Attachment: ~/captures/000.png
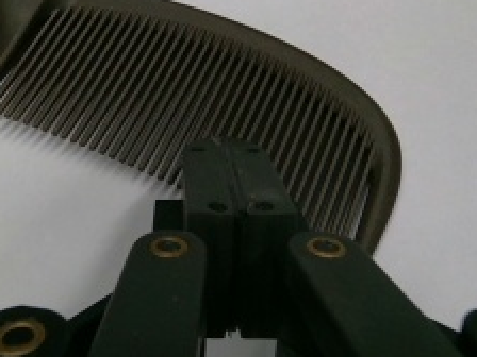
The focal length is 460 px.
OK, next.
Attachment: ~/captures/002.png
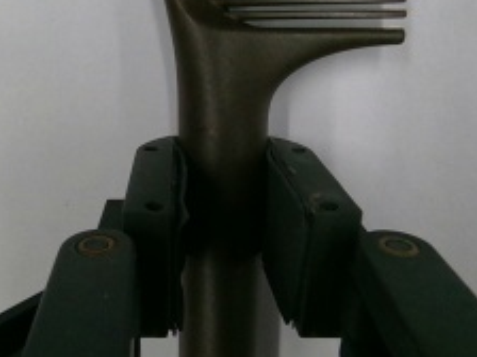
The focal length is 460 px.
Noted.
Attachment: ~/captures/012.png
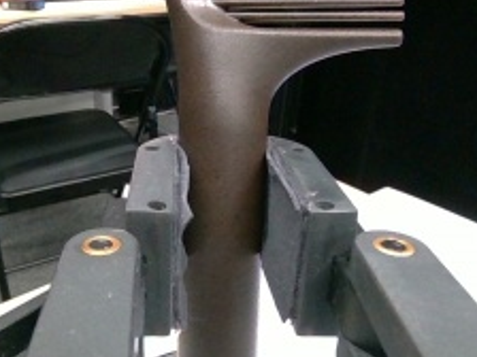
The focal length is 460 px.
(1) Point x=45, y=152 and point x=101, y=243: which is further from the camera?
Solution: point x=45, y=152
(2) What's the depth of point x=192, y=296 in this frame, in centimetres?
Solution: 10.0
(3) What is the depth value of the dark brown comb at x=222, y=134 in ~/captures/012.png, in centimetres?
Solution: 8.8
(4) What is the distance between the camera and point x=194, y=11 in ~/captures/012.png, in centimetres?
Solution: 8.5
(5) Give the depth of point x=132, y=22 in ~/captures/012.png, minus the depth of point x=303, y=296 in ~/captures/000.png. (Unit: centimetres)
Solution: 85.5
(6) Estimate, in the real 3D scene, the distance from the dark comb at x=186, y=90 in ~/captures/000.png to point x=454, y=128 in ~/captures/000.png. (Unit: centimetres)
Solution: 7.5
